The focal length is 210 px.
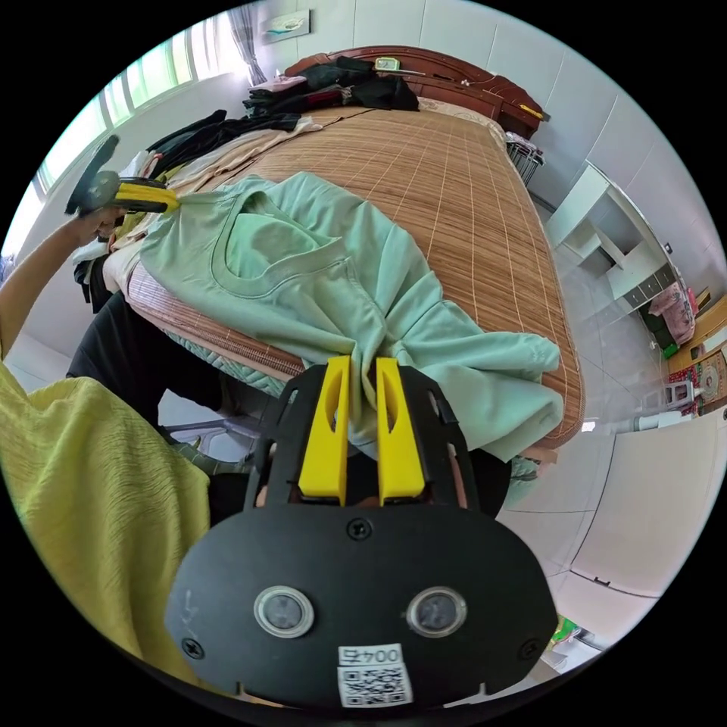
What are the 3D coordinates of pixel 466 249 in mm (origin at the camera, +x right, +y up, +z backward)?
(166, 191, -288)

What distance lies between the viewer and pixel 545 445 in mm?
193

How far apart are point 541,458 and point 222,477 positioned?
0.407 m

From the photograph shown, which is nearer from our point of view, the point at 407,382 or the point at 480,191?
the point at 407,382

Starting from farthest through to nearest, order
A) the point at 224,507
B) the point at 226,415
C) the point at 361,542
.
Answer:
the point at 226,415 > the point at 224,507 > the point at 361,542

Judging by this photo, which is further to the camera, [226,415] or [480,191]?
[226,415]

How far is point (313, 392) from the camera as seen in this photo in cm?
9.3

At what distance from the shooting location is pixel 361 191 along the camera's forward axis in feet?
1.086

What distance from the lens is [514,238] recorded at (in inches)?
12.38

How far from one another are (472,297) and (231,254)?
0.321 meters

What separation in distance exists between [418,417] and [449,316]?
147mm

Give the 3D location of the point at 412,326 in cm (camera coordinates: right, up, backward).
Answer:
(4.6, 4.0, -19.8)

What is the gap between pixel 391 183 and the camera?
346mm

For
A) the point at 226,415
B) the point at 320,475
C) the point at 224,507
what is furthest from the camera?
the point at 226,415

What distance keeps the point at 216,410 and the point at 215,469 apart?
0.588m

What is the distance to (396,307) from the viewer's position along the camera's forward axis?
0.200 metres

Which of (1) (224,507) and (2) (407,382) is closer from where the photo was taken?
(2) (407,382)

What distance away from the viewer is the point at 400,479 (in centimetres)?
6.2

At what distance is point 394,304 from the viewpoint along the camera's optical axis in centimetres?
20.8

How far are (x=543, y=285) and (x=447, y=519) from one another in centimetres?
42.0

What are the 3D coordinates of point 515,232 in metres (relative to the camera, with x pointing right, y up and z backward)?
(0.316, 0.284, -0.322)

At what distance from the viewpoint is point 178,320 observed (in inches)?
9.06

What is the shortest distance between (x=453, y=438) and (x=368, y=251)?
0.218m
